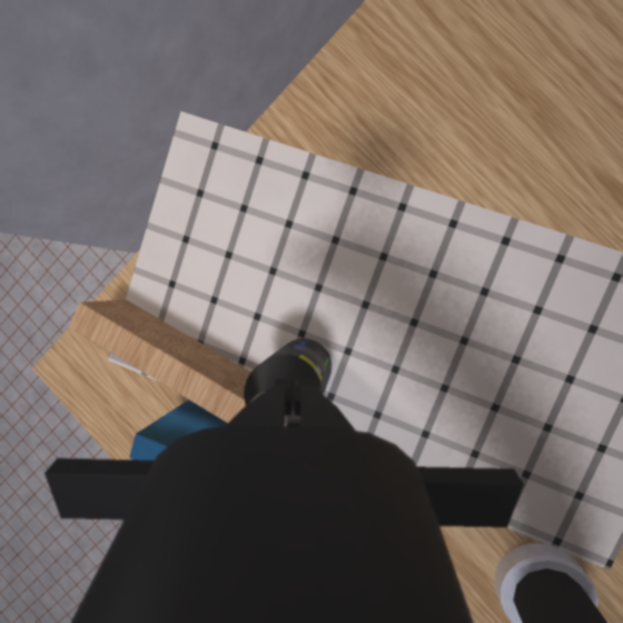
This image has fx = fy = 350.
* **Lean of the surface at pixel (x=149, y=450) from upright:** 90 deg
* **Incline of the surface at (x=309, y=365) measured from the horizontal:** 89 deg
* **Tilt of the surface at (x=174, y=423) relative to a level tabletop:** 90 deg
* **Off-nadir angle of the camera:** 9 deg
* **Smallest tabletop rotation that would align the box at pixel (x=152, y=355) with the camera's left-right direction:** 28 deg
